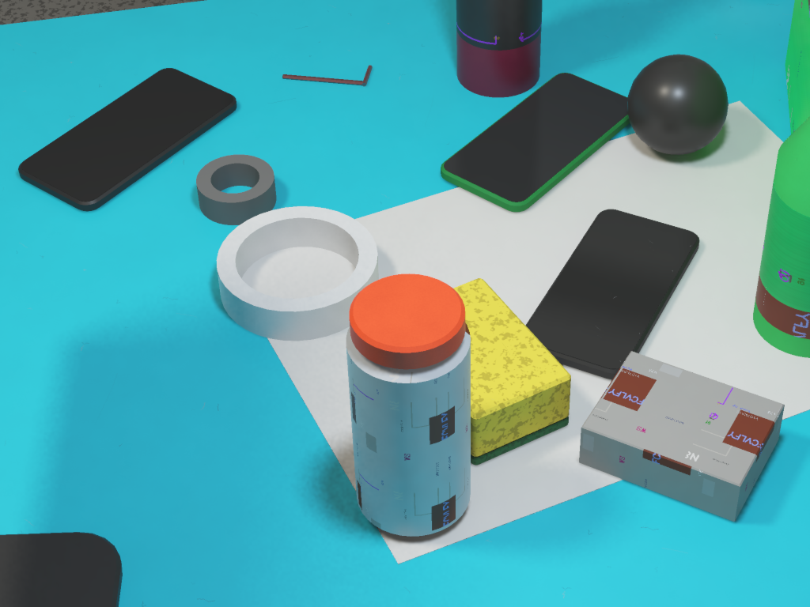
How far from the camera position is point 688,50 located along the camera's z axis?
1.226 meters

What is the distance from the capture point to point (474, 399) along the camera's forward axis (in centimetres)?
91.2

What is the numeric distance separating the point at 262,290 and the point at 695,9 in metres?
0.438

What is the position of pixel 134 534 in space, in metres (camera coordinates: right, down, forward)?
(-0.145, 0.124, 0.901)

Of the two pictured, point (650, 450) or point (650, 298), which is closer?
point (650, 450)

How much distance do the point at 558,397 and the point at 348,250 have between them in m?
0.194

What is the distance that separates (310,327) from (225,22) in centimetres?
36.1

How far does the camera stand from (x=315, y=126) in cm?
117.0

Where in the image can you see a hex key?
[331, 80]

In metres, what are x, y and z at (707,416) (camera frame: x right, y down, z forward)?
(0.165, 0.062, 0.912)

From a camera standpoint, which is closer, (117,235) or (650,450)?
(650,450)

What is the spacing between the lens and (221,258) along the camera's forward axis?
40.55 inches

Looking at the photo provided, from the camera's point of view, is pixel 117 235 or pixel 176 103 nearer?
pixel 117 235

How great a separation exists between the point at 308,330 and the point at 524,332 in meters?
0.136

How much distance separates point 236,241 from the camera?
1041 millimetres

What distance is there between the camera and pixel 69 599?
85.7 cm

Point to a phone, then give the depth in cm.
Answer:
(126, 139), 115.0 cm

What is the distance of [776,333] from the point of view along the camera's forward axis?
38.83 inches

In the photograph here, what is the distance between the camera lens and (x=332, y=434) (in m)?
0.951
